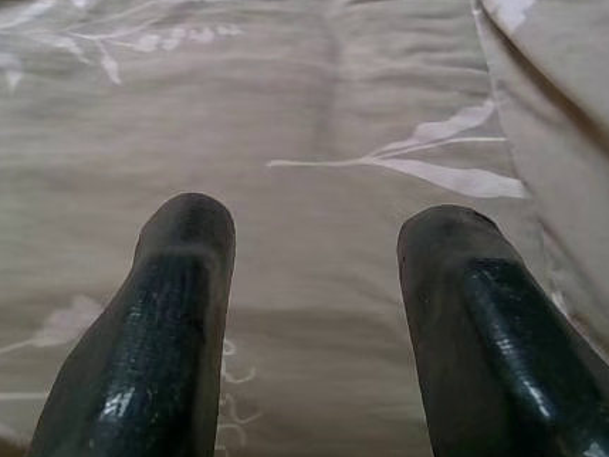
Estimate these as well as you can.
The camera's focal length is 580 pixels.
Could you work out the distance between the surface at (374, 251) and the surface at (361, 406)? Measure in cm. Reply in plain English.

Measured in 3D, the distance from the surface at (374, 251) to the surface at (361, 406) is 7.4 centimetres.

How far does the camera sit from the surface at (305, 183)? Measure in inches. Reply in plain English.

Looking through the camera, the surface at (305, 183) is about 12.1 inches away.

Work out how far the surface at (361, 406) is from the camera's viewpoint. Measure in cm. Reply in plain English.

The surface at (361, 406) appears at a camera distance of 26.4 centimetres.

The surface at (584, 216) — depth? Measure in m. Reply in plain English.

Measured from the camera, the surface at (584, 216) is 0.264 metres away.

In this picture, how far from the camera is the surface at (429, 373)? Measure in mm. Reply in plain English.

The surface at (429, 373) appears at a camera distance of 88 millimetres.

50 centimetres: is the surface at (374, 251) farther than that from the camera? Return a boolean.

False

